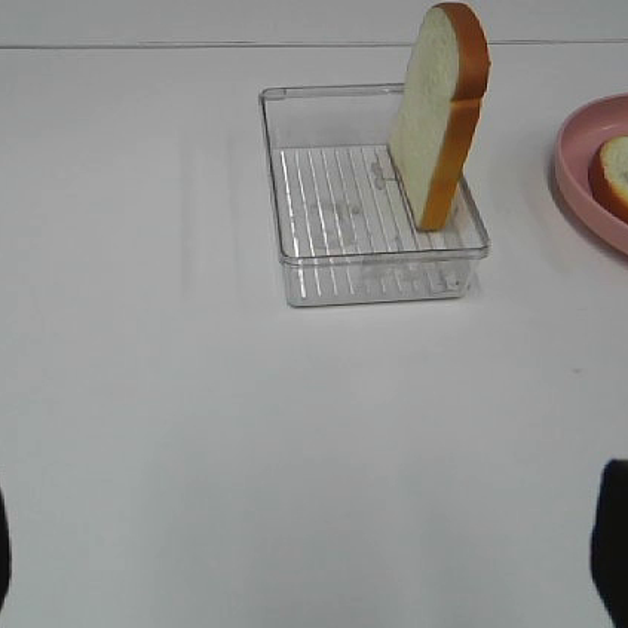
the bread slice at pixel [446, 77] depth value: 46.2 cm
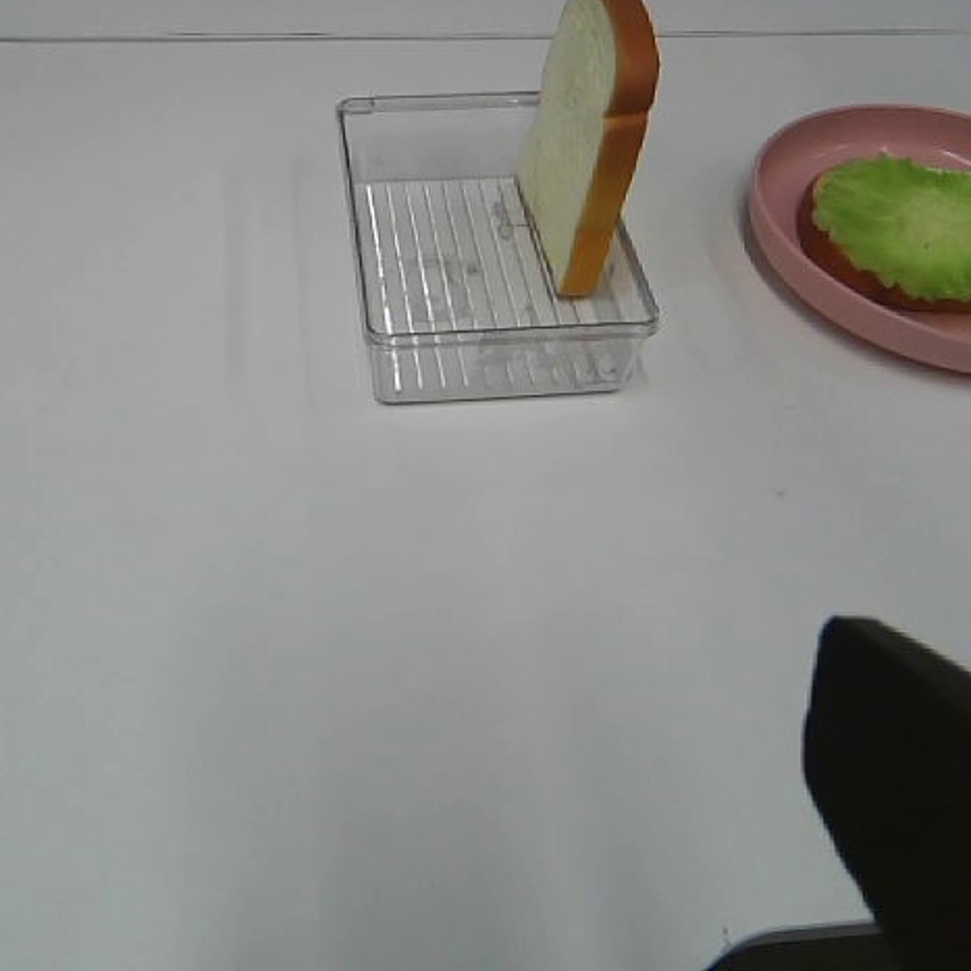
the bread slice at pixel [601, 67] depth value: 45.8 cm
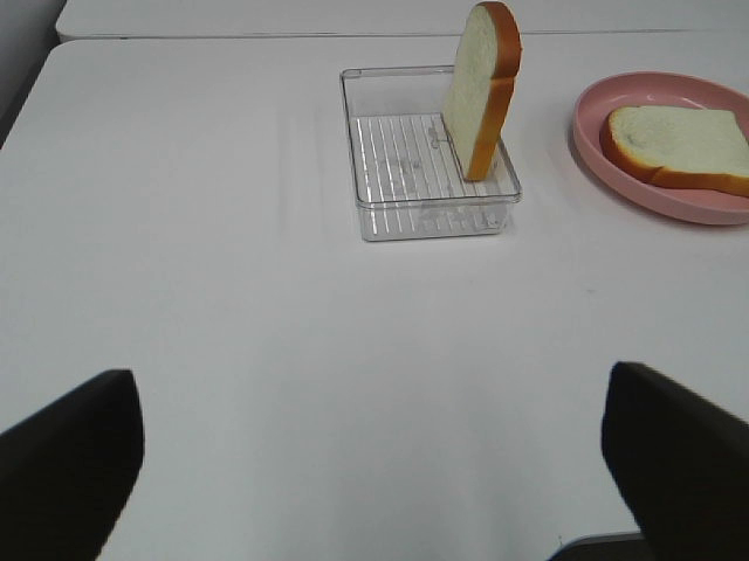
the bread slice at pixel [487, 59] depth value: 46.2 cm
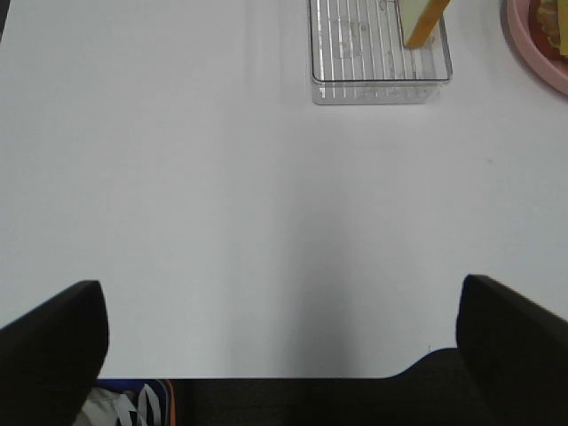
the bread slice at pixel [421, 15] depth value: 42.6 cm
